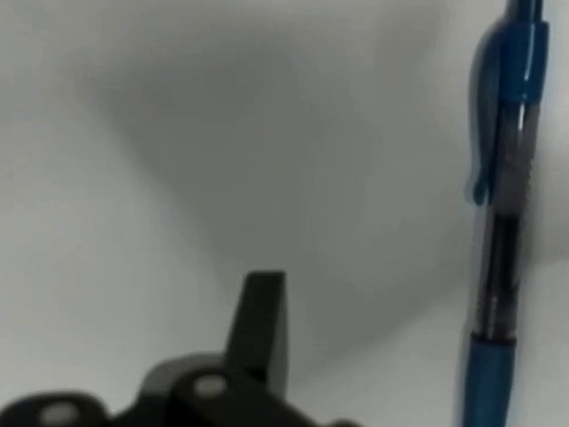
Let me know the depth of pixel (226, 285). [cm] Around 21.7 cm
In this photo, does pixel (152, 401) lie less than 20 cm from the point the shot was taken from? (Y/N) Y
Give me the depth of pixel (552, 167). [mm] Around 203 mm
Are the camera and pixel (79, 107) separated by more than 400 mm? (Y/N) N
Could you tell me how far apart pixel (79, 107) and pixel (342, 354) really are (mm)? Around 90 mm
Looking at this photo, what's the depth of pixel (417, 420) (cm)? Around 22.2 cm
